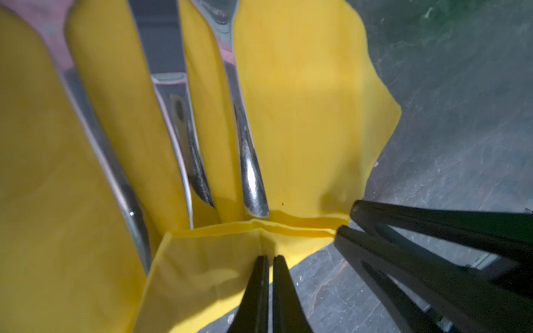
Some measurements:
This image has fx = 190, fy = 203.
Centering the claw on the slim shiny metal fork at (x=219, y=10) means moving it 2 centimetres left and 10 centimetres up.
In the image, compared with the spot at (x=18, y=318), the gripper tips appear higher.
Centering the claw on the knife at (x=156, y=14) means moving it 4 centimetres left and 10 centimetres up.
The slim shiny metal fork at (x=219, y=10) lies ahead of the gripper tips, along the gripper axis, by 2 centimetres.
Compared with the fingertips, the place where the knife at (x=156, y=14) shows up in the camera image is higher.
